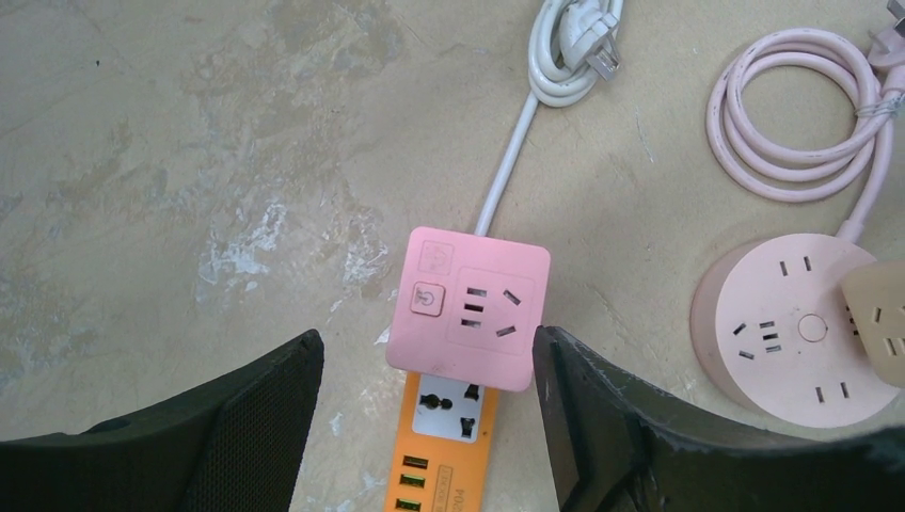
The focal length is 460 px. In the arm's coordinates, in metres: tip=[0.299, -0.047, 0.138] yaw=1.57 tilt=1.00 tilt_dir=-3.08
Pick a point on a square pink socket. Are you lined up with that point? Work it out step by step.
Square pink socket: pixel (470, 309)
Spot straight below the gripper: (445, 334)
Error right in the image ~ 0.010 m
Error up in the image ~ 0.010 m
Image right, in the arm's axes = (cos(yaw), sin(yaw)) = (cos(1.57), sin(1.57)) = (0.001, 1.000)
Image up, in the arm's axes = (-sin(yaw), cos(yaw)) = (-1.000, 0.001)
Move = error right * image right + error up * image up = 0.010 * (0.001, 1.000) + 0.010 * (-1.000, 0.001) = (-0.010, 0.010) m
Target = tip + move = (0.299, -0.047) + (-0.010, 0.010) = (0.289, -0.037) m
Length of the move = sqrt((-0.010)**2 + 0.010**2) = 0.014 m
Lined up (within 0.02 m)? 0.014 < 0.02, so yes
